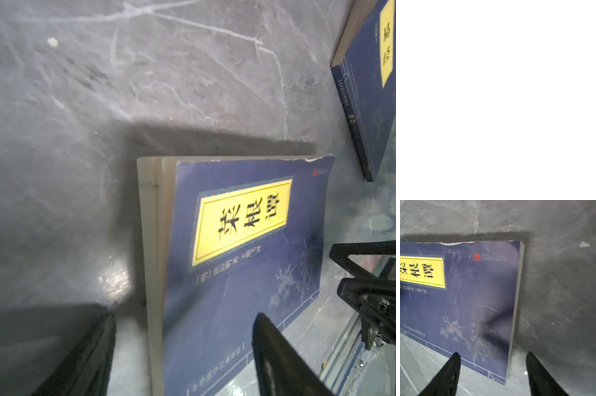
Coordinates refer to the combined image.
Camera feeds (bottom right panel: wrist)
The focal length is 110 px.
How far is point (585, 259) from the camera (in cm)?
8.2
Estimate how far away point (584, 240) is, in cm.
8.0
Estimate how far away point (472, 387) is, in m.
0.14
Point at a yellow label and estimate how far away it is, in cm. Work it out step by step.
Position in the image: (418, 272)
Endpoints: (414, 283), (416, 256)
Size in pixels = √((416 - 414)² + (283 - 256)²) = 27 px
Actual size ≈ 3.2 cm
Distance = focal length · actual size / size in pixels = 110 · 3.2 / 27 = 13.0 cm
